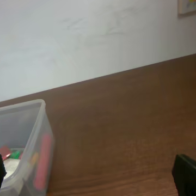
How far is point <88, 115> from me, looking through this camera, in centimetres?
The camera is 43.9 centimetres from point <88, 115>.
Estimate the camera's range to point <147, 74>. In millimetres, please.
Maybe 563 millimetres.
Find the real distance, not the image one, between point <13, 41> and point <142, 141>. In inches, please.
They're about 18.8 inches apart.
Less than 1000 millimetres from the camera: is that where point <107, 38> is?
Yep
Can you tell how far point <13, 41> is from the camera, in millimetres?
Roughly 535 millimetres from the viewpoint.
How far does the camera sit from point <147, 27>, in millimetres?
Around 566 millimetres.
